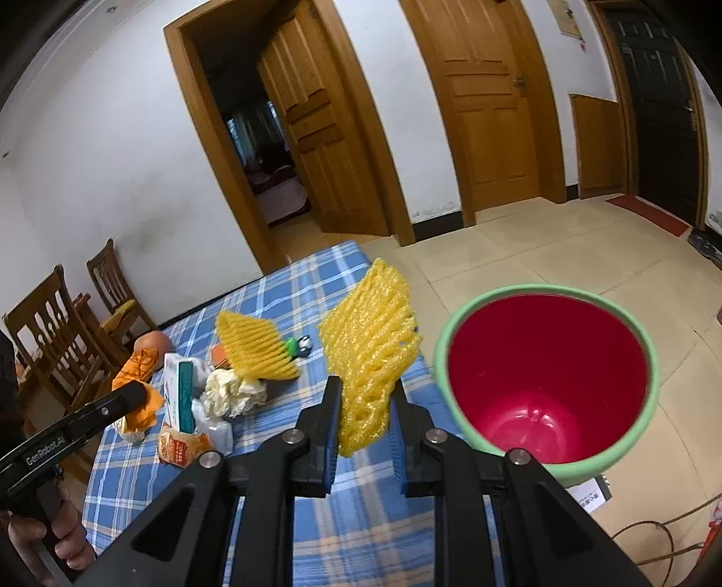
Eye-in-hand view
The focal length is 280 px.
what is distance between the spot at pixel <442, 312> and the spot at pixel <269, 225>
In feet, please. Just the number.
9.3
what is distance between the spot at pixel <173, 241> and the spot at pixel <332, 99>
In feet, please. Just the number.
4.5
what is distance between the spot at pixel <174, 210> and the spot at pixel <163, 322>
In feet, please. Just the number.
3.0
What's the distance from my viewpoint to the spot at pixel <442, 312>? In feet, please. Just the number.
3.8
